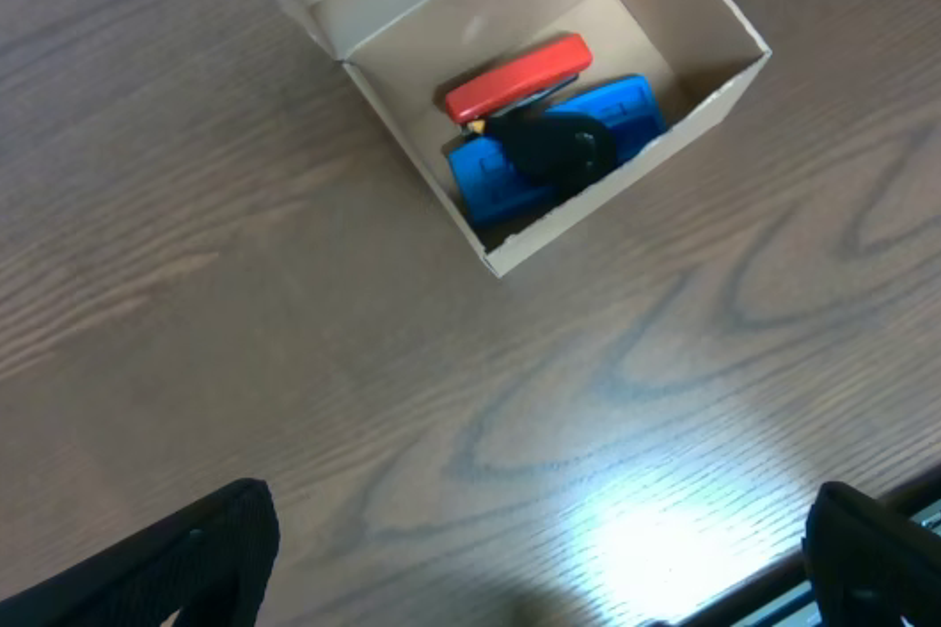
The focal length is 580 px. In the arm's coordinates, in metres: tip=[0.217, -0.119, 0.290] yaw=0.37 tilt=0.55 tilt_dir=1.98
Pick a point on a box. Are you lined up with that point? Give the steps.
Box: pixel (414, 38)
Going straight down, the gripper lands at: (542, 398)
Gap right in the image ≈ -0.077 m
Gap up in the image ≈ 0.216 m
Image right, in the arm's axes = (cos(yaw), sin(yaw)) = (cos(0.37), sin(0.37)) = (0.932, 0.362)
Image up, in the arm's axes = (-sin(yaw), cos(yaw)) = (-0.362, 0.932)
Move = gap right × image right + gap up × image up = -0.077 × (0.932, 0.362) + 0.216 × (-0.362, 0.932) = (-0.150, 0.173) m
Target = tip + move = (0.217, -0.119) + (-0.150, 0.173) = (0.067, 0.054) m
Length of the move = √((-0.150)² + 0.173²) = 0.229 m
Lined up (within 0.02 m)? 0.229 ≥ 0.02, so no
